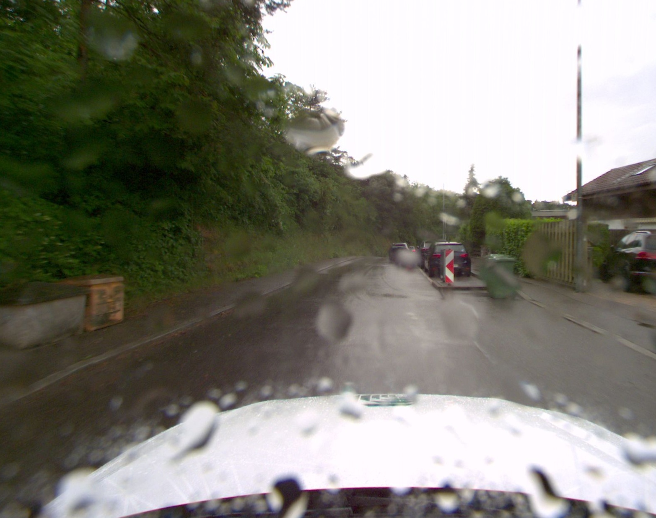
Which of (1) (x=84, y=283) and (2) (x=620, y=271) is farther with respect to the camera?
(2) (x=620, y=271)

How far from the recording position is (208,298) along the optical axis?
1075 centimetres

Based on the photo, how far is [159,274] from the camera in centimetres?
1104

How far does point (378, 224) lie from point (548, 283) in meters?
59.6

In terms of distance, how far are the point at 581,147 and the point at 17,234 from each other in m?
11.6

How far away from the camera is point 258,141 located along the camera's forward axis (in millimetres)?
8653

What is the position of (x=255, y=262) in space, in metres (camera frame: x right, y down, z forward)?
(-2.86, 0.13, 17.16)

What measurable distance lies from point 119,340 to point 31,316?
43.3 inches

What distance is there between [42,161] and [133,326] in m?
3.71

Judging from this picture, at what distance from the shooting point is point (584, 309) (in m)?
7.74

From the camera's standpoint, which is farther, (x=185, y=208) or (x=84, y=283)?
(x=185, y=208)

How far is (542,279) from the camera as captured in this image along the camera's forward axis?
41.1 ft

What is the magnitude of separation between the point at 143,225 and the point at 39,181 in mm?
2378

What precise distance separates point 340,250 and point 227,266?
2566 centimetres

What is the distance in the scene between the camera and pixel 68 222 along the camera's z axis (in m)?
7.98

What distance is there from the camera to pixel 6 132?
727cm

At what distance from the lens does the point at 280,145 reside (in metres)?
9.23

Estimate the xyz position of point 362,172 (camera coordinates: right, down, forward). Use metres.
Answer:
(6.20, -14.57, 68.14)

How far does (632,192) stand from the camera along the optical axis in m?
20.0

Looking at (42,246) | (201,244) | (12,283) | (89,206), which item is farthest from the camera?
(201,244)

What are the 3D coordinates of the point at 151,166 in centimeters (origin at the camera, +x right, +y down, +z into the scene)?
(-512, -274, 1265)

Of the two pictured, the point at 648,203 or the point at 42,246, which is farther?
the point at 648,203

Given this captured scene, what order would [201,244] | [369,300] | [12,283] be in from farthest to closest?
[201,244]
[369,300]
[12,283]
